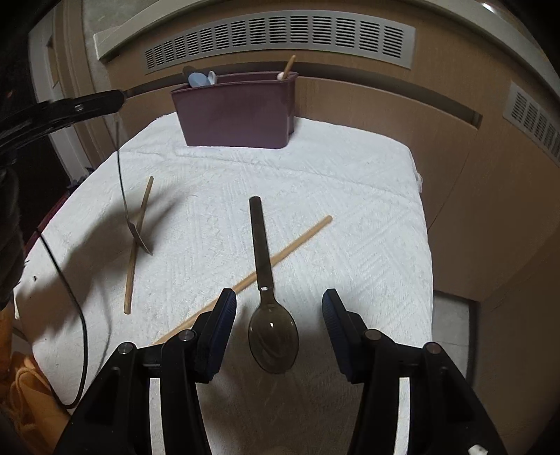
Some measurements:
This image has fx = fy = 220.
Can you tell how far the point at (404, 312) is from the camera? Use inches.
5.7 inches
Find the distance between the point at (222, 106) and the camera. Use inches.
10.0 inches
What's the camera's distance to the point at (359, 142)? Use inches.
12.0 inches
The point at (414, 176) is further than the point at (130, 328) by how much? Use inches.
4.6 inches
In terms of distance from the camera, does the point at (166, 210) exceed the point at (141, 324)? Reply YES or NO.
YES
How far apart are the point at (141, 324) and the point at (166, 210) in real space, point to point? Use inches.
5.2 inches
